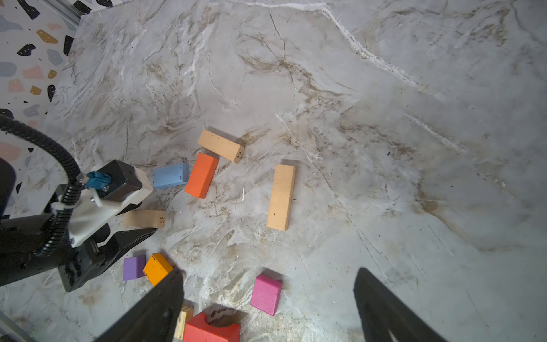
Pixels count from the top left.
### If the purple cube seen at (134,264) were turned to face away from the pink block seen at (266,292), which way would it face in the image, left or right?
Left

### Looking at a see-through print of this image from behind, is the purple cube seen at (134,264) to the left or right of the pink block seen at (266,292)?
Right

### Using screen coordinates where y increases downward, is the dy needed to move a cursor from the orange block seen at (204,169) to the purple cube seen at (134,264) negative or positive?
Positive

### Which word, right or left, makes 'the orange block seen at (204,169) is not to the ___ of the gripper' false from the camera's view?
Left

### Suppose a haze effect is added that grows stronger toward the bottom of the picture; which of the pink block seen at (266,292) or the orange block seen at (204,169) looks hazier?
The pink block

